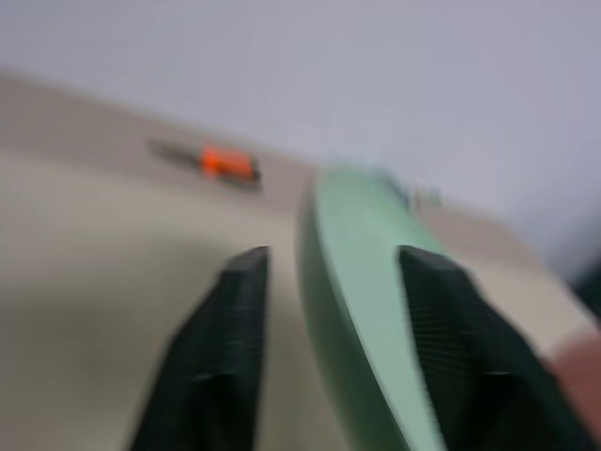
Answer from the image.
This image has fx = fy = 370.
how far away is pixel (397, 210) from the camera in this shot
28.6 centimeters or so.
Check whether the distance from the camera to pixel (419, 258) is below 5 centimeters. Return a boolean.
False
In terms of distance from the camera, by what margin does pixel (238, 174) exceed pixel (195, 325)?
My estimate is 47.8 centimeters.
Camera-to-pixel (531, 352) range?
It's 6.6 centimeters away.
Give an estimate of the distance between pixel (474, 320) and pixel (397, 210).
Approximately 22.5 centimeters.
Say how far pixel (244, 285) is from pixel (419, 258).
4.3 centimeters
